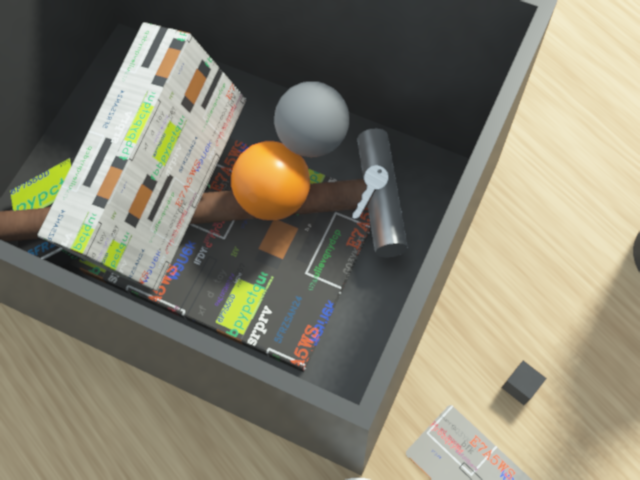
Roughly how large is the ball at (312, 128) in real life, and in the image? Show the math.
True span ~ 5.4 cm
Edge pixels: (312, 82), (312, 156)
Apparent span = 156 - 82 = 74 px
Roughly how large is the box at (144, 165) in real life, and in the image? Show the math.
True span ~ 16.9 cm
Edge pixels: (96, 264), (202, 49)
Apparent span = sqrt((202 - 96)**2 + (264 - 49)**2) = 240 px
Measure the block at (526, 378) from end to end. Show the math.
True span ~ 2.7 cm
Edge pixels: (513, 396), (534, 369)
Apparent span = sqrt((534 - 513)**2 + (396 - 369)**2) = 34 px
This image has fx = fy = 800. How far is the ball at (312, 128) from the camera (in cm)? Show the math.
Distance from the camera = focal length * true span / apparent span = 800 * 5.4 / 74 = 58.4 cm
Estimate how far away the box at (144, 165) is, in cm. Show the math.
Distance from the camera = focal length * true span / apparent span = 800 * 16.9 / 240 = 56.3 cm
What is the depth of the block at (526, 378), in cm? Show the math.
Distance from the camera = focal length * true span / apparent span = 800 * 2.7 / 34 = 63.5 cm
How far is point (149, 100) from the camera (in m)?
0.546
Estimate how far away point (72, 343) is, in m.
0.665
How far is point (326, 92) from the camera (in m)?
0.589
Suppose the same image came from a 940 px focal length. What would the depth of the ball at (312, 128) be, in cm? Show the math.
Distance from the camera = focal length * true span / apparent span = 940 * 5.4 / 74 = 68.6 cm
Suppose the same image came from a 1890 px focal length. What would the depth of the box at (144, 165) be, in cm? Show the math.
Distance from the camera = focal length * true span / apparent span = 1890 * 16.9 / 240 = 133.1 cm
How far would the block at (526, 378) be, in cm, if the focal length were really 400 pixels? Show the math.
Distance from the camera = focal length * true span / apparent span = 400 * 2.7 / 34 = 31.8 cm
